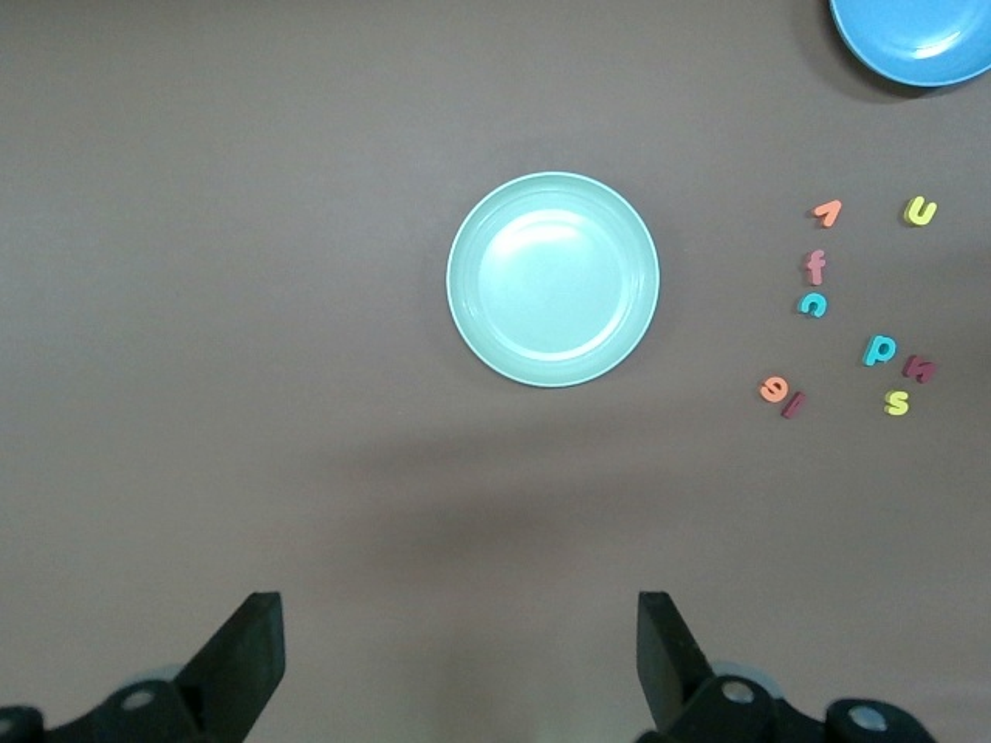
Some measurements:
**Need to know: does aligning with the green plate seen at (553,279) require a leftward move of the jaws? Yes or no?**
No.

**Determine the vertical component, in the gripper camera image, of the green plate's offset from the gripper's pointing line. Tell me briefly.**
Jog 4.7 inches up.

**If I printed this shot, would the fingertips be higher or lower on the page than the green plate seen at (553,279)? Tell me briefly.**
In the shot, the fingertips appear lower than the green plate seen at (553,279).

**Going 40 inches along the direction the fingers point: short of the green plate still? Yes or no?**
No.

